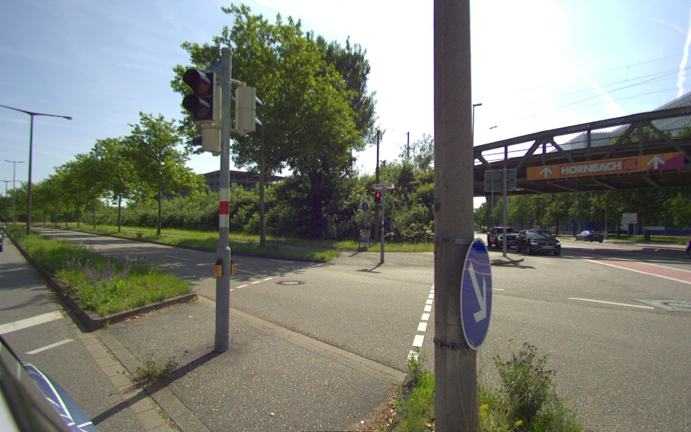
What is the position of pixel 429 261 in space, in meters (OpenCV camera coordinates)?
(4.16, 2.13, 16.71)

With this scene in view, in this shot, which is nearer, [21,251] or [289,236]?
[21,251]

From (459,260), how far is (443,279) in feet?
20.4

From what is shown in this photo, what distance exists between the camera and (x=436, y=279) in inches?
444

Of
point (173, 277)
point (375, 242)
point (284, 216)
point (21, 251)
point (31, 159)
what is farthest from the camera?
point (284, 216)

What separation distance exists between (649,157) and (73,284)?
29.7 metres

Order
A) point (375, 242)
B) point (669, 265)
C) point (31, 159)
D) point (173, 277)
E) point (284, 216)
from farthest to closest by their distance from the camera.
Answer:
point (284, 216), point (31, 159), point (375, 242), point (669, 265), point (173, 277)

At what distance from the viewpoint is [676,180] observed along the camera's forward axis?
29.2 m

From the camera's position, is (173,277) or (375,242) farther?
(375,242)

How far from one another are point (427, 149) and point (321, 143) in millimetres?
53594

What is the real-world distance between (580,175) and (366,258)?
18.0 meters

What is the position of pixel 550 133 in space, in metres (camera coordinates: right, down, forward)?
(15.95, -6.02, 27.29)

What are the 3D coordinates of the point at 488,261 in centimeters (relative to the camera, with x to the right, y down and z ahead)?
(692, 210, 1668)

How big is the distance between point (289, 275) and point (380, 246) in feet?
45.9

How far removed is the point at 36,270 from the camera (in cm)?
1113

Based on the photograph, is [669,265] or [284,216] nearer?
[669,265]

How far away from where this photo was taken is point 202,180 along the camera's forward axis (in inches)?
1383

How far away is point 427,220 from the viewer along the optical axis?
2727cm

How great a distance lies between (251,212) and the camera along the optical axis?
46.4 metres

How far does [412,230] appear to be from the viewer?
87.5 ft

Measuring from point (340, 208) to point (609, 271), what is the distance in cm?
2034

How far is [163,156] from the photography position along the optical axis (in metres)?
32.8

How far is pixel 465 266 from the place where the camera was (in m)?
15.2
